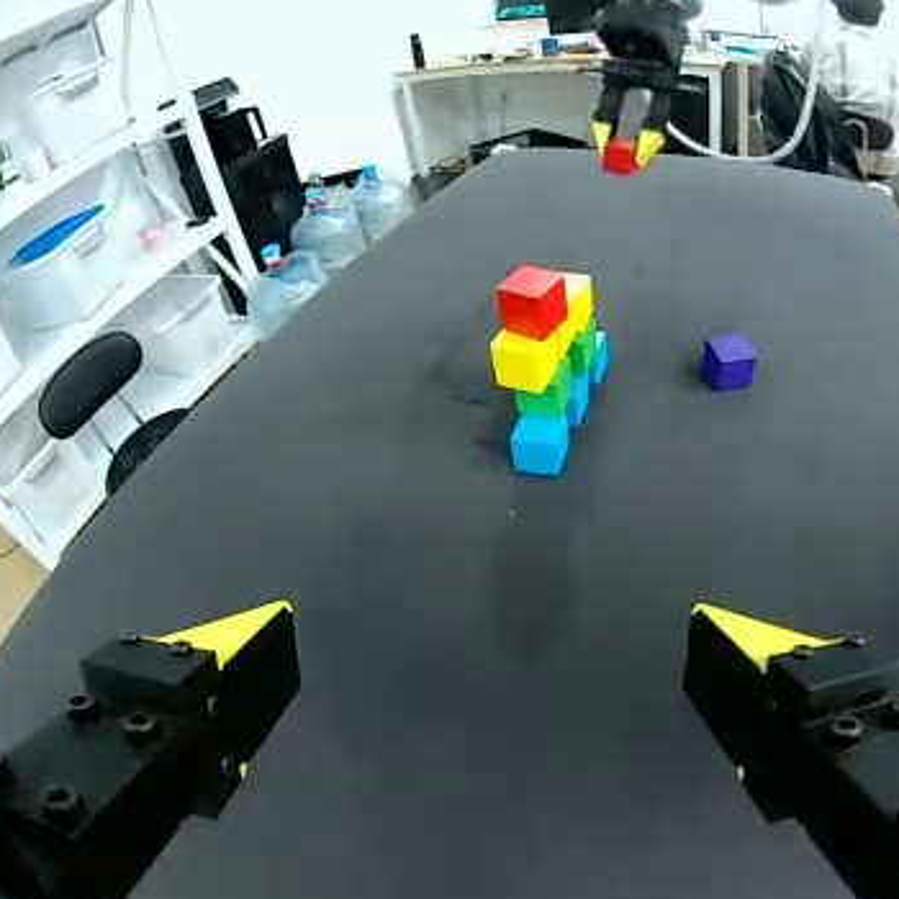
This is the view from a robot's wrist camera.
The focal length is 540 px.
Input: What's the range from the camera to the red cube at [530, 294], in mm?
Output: 302 mm from the camera.
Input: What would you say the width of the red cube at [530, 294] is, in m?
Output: Best guess: 0.04 m.
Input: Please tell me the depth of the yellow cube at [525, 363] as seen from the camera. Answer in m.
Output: Looks like 0.32 m.
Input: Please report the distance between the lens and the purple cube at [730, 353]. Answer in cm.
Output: It's 37 cm away.
